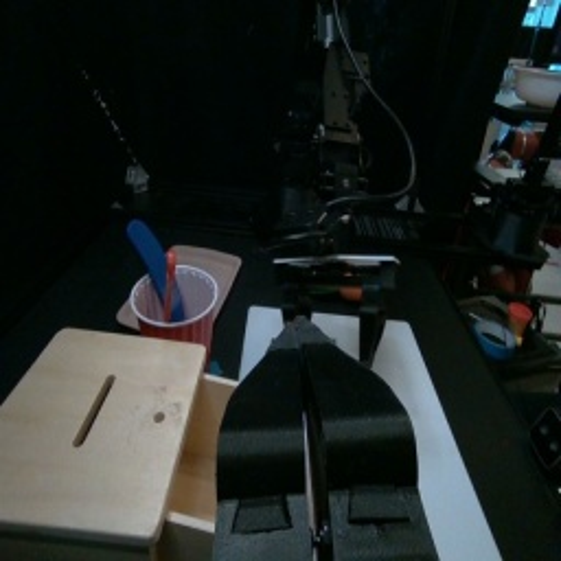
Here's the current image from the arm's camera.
| the spot at (130, 487) vs the spot at (95, 393) farther | spot at (95, 393) |
| farther object (the spot at (93, 106) | the spot at (112, 533)) | spot at (93, 106) |
| closer: the spot at (150, 491) or the spot at (97, 97) | spot at (150, 491) |
| the spot at (439, 69) camera range (cm) | 66 |
